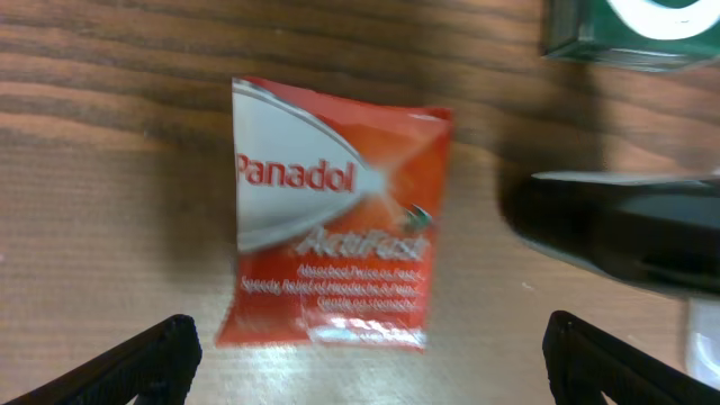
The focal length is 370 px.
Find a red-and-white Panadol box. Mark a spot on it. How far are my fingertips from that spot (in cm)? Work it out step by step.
Where the fingertips would meet: at (358, 333), depth ≈ 9.5 cm
Red-and-white Panadol box: at (341, 161), depth ≈ 10.9 cm
Forward = object depth − fingertip depth = 10.9 − 9.5 = 1.4 cm
Right of the fingertips ≈ -0.5 cm
Down from the fingertips ≈ -4.6 cm
Straight-line distance = √(forward² + right² + down²) = √(1.4² + (-0.5)² + (-4.6)²) = 4.8 cm
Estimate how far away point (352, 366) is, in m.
0.16
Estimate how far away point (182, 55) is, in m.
0.13
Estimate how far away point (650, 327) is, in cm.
17.7
